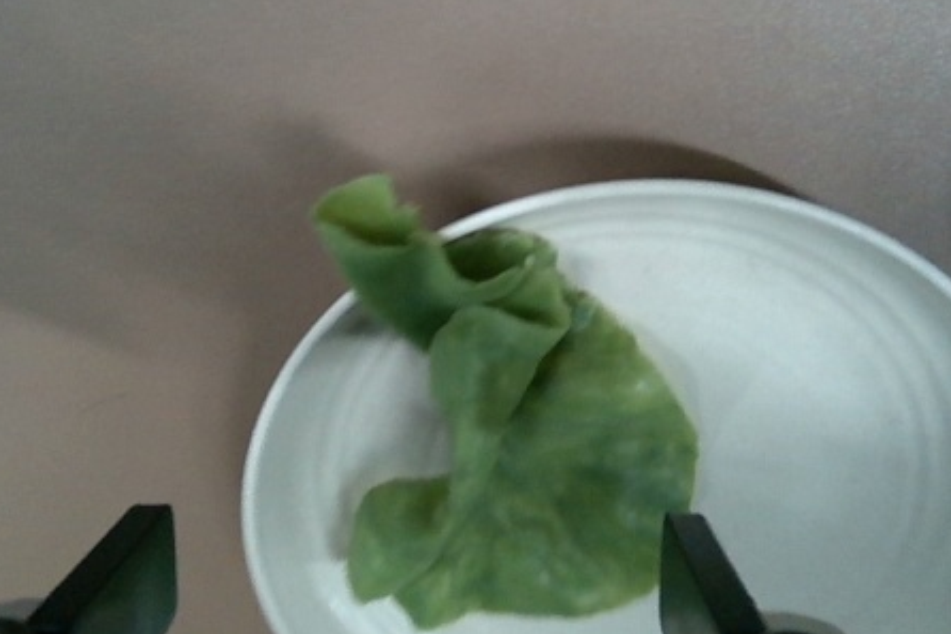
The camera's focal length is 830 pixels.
1. Point to the lettuce. If it isn't there, say "missing".
(521, 442)
2. Point to the beige plate, then give the depth in inches. If it isn't there, say "missing".
(890, 421), 8.0 inches
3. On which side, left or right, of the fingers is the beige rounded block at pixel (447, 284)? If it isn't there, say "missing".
missing
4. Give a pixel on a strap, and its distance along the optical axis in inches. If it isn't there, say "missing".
missing
